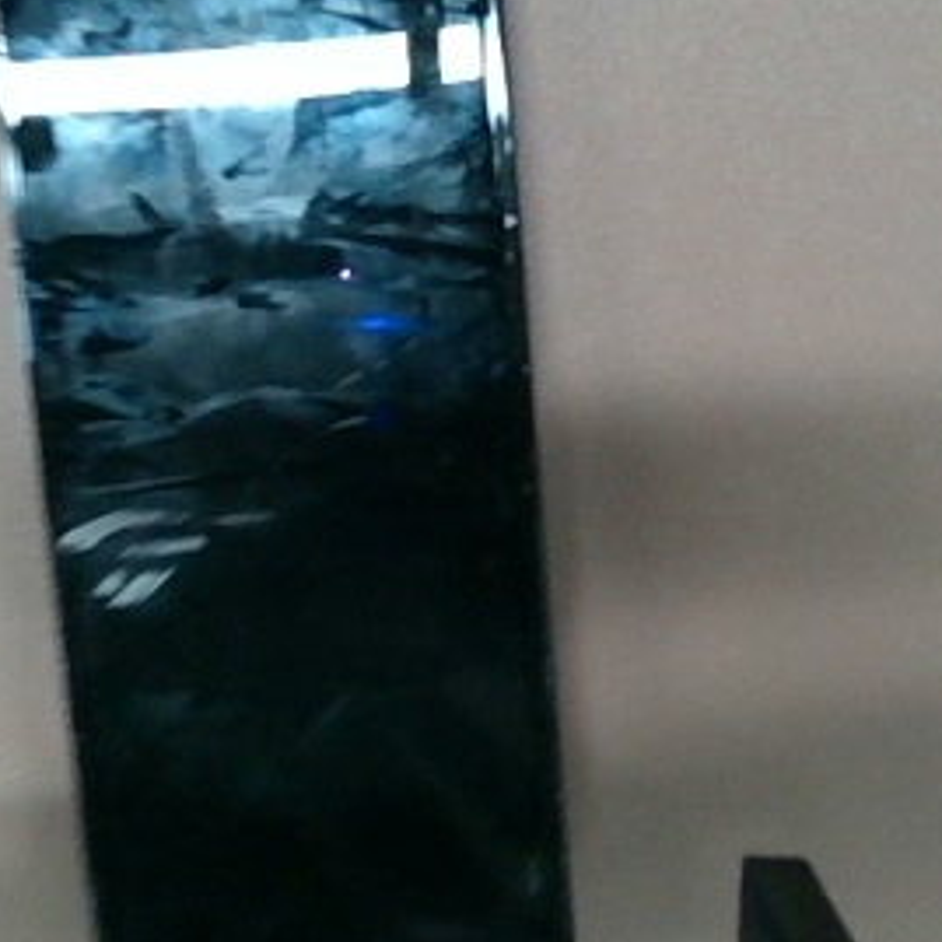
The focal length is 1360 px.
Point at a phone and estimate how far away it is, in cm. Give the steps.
Pixel: (260, 120)
Opposite edges: (42, 489), (534, 447)
Apparent span = sqrt((534 - 42)^2 + (489 - 447)^2) = 494 px
Actual span: about 6.9 cm
Depth = focal length * actual span / apparent span = 1360 * 6.9 / 494 = 19.0 cm
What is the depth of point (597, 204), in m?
0.20
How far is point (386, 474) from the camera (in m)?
0.19
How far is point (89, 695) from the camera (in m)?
0.19
